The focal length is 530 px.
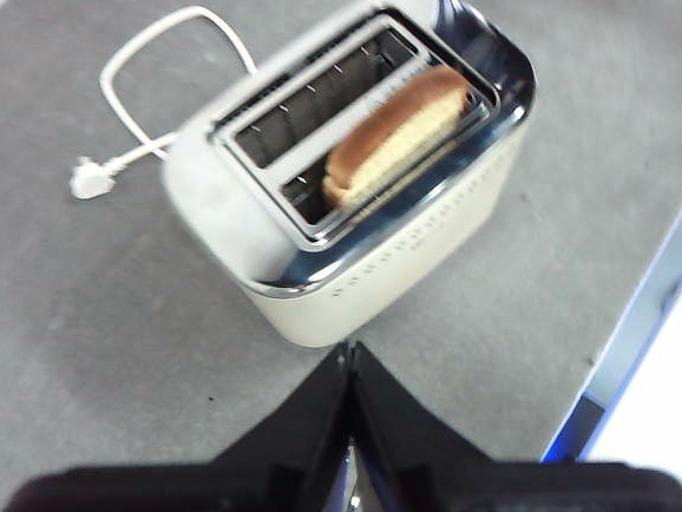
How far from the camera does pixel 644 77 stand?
562 millimetres

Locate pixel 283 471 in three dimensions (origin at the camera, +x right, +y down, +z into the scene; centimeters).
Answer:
(-0.7, 2.5, 6.4)

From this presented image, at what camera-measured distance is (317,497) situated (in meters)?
0.084

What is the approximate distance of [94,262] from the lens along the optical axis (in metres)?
0.528

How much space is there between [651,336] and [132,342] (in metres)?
0.466

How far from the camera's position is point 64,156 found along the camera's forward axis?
57.5 centimetres

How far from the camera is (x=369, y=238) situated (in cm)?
32.6

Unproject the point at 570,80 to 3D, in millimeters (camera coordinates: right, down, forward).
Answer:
(244, -187, 567)

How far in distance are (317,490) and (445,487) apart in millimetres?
35

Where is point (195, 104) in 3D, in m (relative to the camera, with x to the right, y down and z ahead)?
(-0.159, -0.166, 0.588)

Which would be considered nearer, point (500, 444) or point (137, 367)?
point (500, 444)

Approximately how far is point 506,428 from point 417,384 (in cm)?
8.2

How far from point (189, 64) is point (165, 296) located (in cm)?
27.4

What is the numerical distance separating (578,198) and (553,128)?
3.25 inches

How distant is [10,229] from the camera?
54.8 cm

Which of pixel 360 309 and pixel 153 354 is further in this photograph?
pixel 153 354

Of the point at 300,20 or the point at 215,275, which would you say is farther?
the point at 300,20

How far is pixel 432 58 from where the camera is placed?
370 mm

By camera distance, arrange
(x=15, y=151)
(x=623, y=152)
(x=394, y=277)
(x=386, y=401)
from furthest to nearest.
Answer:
1. (x=15, y=151)
2. (x=623, y=152)
3. (x=394, y=277)
4. (x=386, y=401)

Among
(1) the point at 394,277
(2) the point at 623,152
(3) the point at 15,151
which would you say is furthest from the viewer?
(3) the point at 15,151

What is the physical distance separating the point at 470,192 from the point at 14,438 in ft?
1.432

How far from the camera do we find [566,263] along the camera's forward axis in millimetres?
496

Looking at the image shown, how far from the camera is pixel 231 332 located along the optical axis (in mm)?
493
